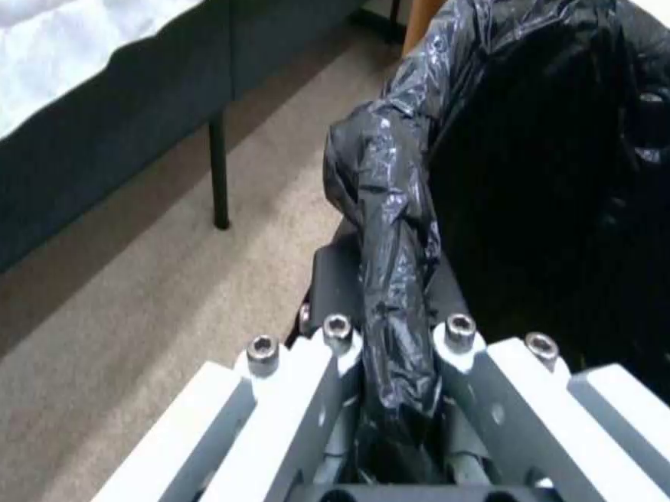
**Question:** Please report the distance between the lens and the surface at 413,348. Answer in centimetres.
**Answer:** Estimated at 8.5 cm.

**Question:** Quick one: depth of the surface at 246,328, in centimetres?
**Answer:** It's about 56.5 cm away.

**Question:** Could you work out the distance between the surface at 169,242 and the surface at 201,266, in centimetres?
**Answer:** Somewhere around 7.1 cm.

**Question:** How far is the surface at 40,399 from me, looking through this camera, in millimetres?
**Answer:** It's roughly 461 mm from the lens.

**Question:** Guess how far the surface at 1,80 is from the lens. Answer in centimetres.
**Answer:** The depth is 21.4 cm.

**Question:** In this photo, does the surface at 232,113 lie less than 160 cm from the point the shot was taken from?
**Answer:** Yes.

